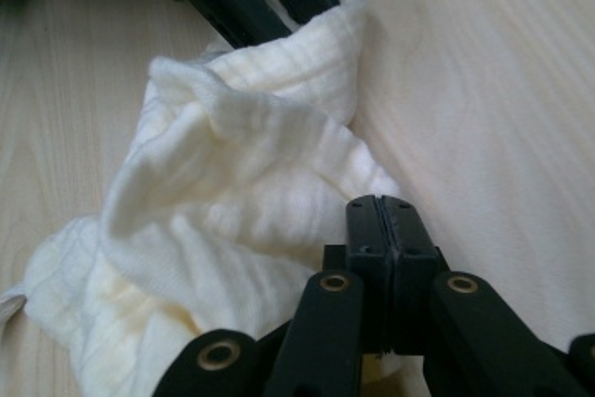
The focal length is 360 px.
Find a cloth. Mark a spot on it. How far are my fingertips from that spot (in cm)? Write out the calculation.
Where the fingertips would meet: pixel (370, 219), depth ~ 11.2 cm
Cloth: pixel (192, 260), depth ~ 8.9 cm
Forward = object depth - fingertip depth = 8.9 - 11.2 = -2.3 cm
Right of the fingertips ~ -4.6 cm
Down from the fingertips ~ 0.9 cm
Straight-line distance = sqrt(forward**2 + right**2 + down**2) = sqrt((-2.3)**2 + (-4.6)**2 + 0.9**2) = 5.2 cm
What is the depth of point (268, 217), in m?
0.100
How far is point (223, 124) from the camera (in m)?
0.091
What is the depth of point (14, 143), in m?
0.164
